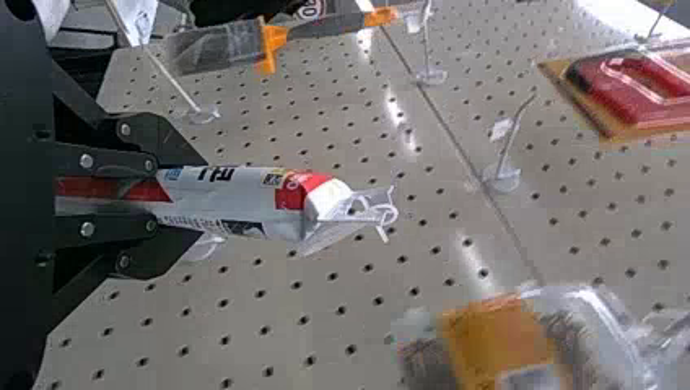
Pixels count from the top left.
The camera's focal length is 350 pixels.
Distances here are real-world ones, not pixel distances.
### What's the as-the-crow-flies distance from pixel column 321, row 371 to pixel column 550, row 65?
approx. 339 mm

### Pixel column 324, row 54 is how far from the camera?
approx. 498 mm

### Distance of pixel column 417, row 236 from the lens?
approx. 307 mm

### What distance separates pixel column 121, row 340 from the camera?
approx. 259 mm

